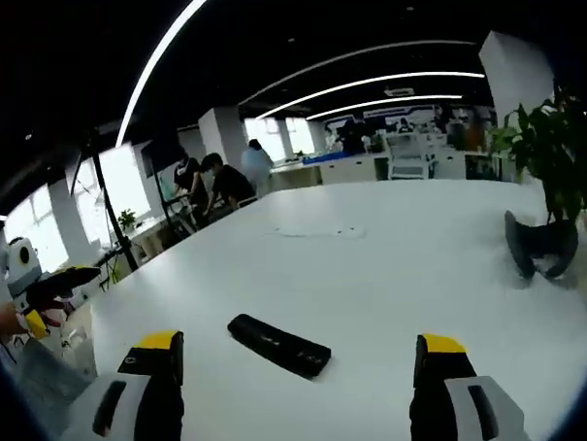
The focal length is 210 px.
Which of pixel x=205, y=142 and pixel x=371, y=392 is at the greater distance from the camera?
pixel x=205, y=142
At what distance from the camera does pixel x=241, y=344 appear? Give it in m.
0.227 m
Distance of pixel x=158, y=182 relative to pixel x=426, y=272? Give it in m.
2.008 m
